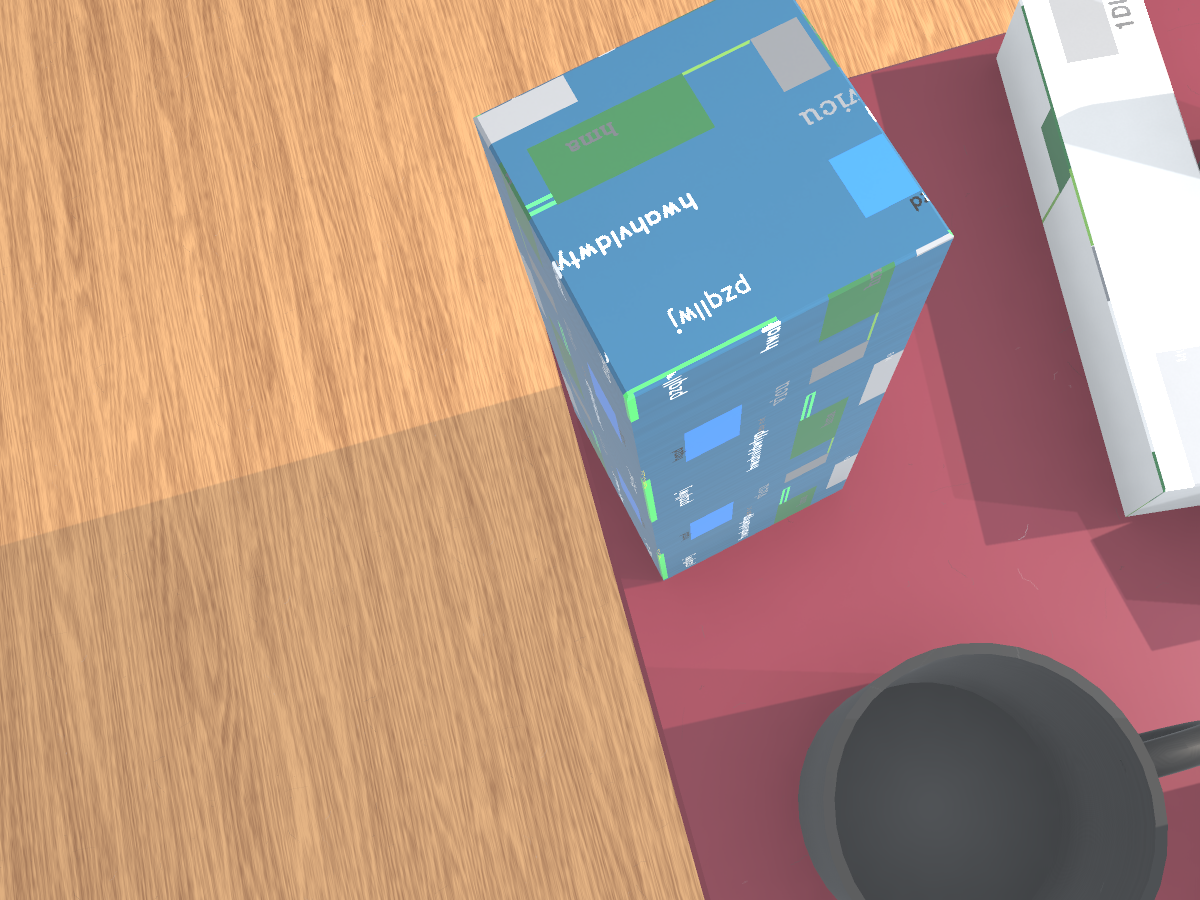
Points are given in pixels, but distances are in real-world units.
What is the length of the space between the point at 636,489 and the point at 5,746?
1.119 meters

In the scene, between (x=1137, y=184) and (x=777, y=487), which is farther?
(x=1137, y=184)

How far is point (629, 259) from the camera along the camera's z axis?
0.771ft

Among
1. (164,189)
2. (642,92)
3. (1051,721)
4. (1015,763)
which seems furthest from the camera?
(164,189)

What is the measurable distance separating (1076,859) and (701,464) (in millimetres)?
181

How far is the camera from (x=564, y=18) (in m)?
1.392

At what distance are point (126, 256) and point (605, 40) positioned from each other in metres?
0.614

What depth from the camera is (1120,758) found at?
319 mm

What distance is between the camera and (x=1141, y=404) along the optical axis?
0.385m

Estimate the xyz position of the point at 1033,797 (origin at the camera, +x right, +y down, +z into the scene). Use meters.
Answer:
(0.143, 0.115, 0.385)

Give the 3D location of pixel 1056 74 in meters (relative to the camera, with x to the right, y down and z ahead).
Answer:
(0.165, -0.136, 0.422)

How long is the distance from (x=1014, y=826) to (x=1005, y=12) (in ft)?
3.911

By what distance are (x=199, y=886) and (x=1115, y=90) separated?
1.085 meters

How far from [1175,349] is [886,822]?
0.185 m

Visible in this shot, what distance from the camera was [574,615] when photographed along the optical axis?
46.83 inches

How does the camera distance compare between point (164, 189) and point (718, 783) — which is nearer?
point (718, 783)

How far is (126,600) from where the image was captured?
1236 millimetres

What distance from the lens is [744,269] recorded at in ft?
0.762

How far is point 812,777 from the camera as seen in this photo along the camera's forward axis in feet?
1.147

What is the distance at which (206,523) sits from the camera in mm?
1252

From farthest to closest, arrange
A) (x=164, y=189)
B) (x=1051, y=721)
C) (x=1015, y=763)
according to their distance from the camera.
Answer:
(x=164, y=189) > (x=1015, y=763) > (x=1051, y=721)

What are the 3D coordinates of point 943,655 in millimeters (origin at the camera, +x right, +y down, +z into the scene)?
(93, 56, 317)

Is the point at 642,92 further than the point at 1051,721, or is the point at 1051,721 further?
the point at 1051,721
